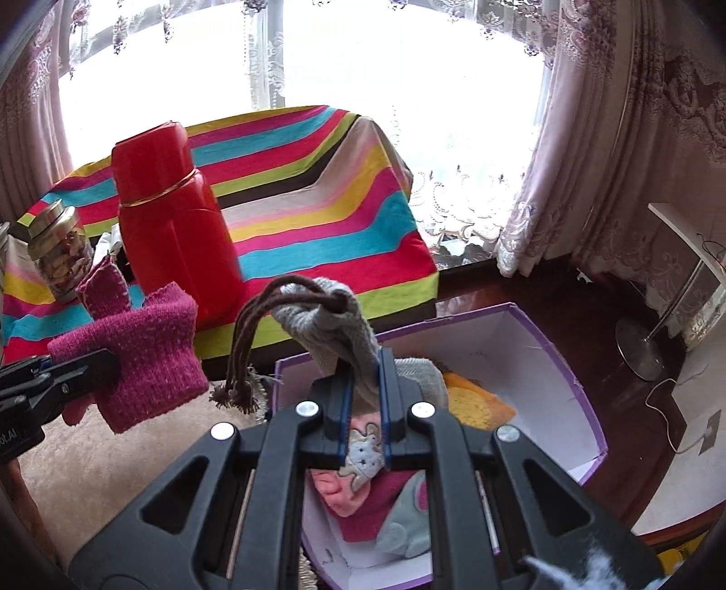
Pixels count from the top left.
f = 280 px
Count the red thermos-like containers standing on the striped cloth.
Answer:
There is one red thermos-like container on the striped cloth.
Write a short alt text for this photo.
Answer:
Black grippers hold knitted items near an open box of soft, colorful items, with a striped cloth and a bright curtained window behind.
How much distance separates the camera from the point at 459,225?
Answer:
118.6 centimeters.
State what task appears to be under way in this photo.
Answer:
Grippers seem to be moving small knitted or cloth items into or out of a white box with purple edges.
